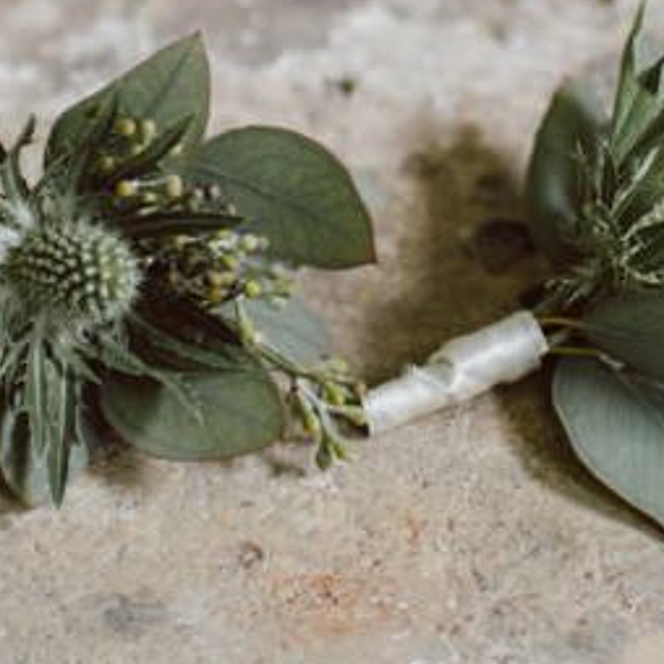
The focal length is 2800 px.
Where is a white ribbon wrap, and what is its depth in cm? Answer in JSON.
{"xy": [458, 372], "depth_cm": 56.7}
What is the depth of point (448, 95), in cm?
64.7
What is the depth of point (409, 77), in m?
0.650
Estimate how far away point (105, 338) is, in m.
0.550
